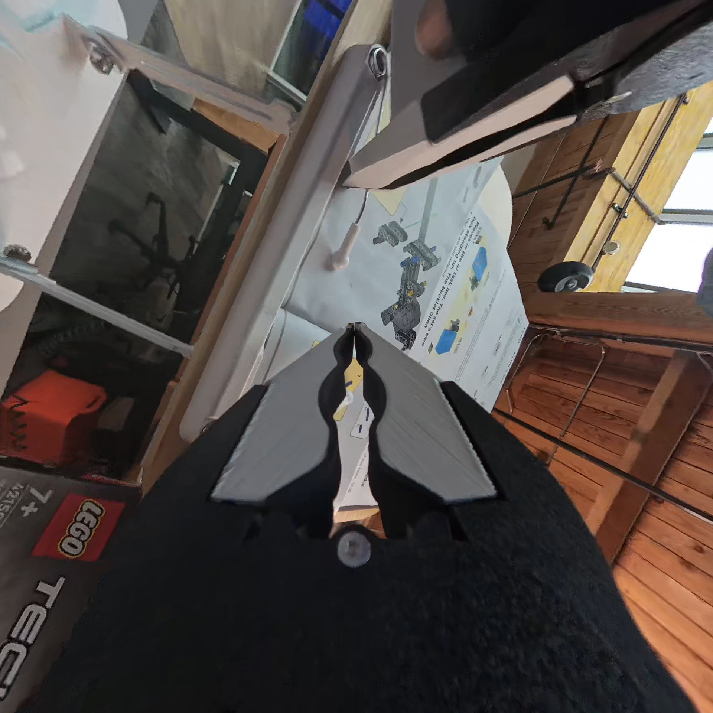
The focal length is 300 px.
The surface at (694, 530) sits 67 inches from the camera.
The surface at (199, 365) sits 6 inches from the camera.
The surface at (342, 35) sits 6 inches from the camera.
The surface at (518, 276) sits 147 inches from the camera.
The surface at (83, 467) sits 63 inches from the camera.
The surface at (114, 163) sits 55 inches from the camera.
